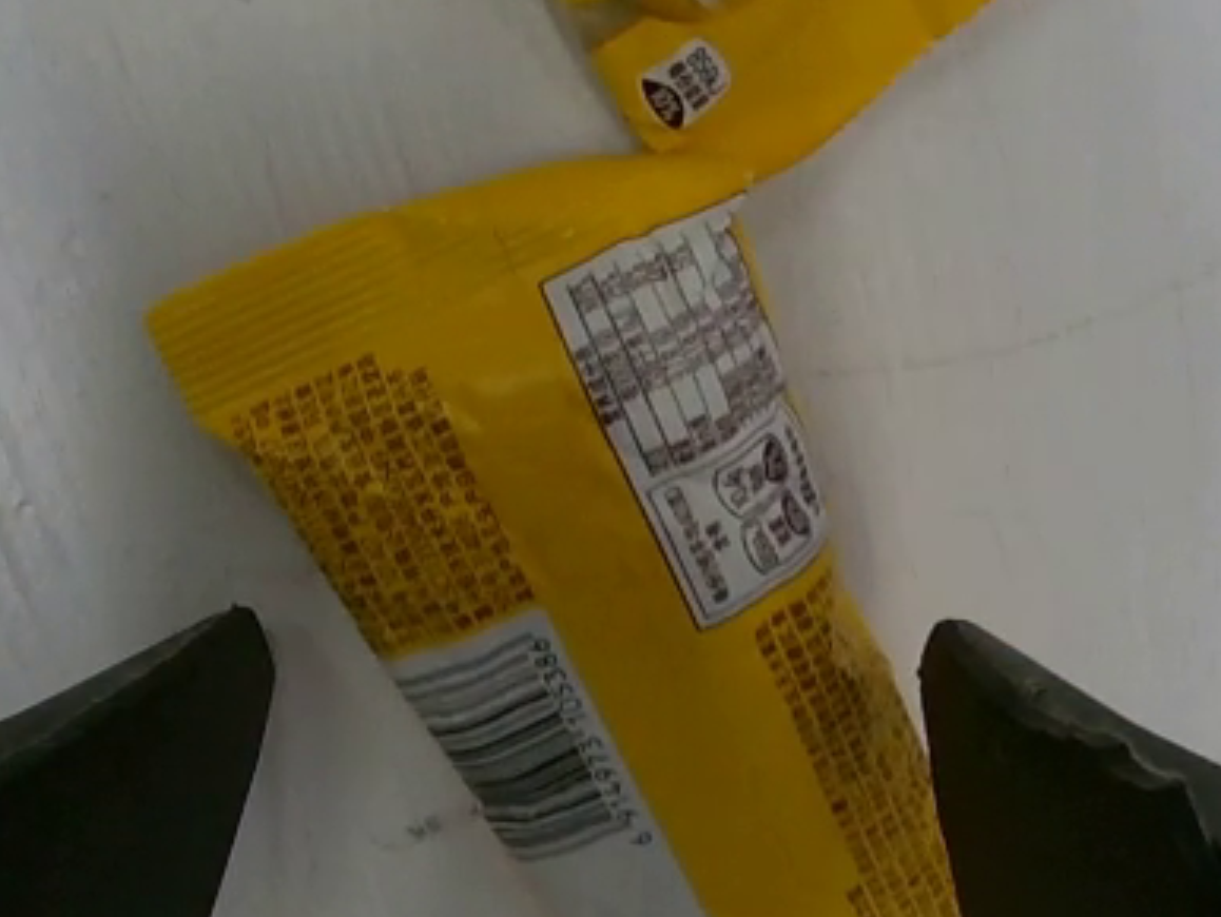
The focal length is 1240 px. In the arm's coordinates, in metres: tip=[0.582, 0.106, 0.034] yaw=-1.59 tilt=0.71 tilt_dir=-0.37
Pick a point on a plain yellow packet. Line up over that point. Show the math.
Plain yellow packet: pixel (580, 681)
Going straight down, the gripper lands at: (590, 646)
Error right in the image ~ -0.004 m
Error up in the image ~ 0.001 m
Image right, in the arm's axes = (cos(yaw), sin(yaw)) = (cos(-1.59), sin(-1.59)) = (-0.019, -1.000)
Image up, in the arm's axes = (-sin(yaw), cos(yaw)) = (1.000, -0.019)
Move = error right * image right + error up * image up = -0.004 * (-0.019, -1.000) + 0.001 * (1.000, -0.019) = (0.001, 0.004) m
Target = tip + move = (0.582, 0.106) + (0.001, 0.004) = (0.583, 0.110) m
Length of the move = sqrt(0.001**2 + 0.004**2) = 0.004 m
Lined up to begin with (within 0.02 m)? 0.004 < 0.02, so yes
